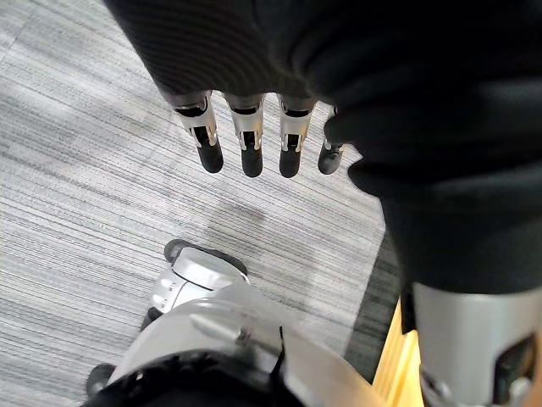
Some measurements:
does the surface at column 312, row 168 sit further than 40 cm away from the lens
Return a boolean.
true
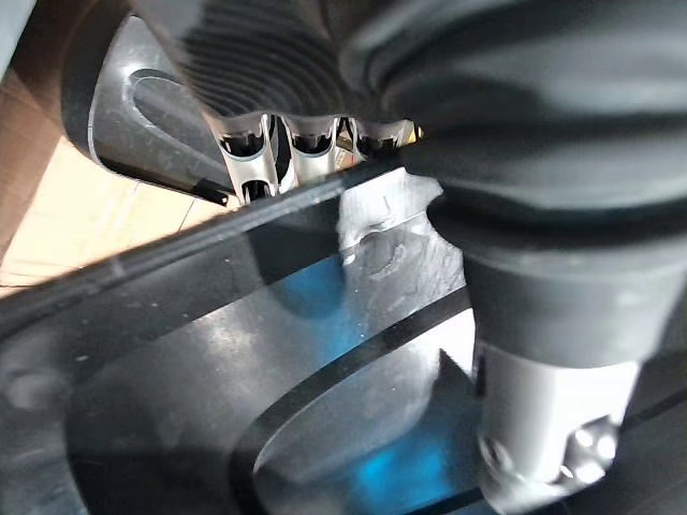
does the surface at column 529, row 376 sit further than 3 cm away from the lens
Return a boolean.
true
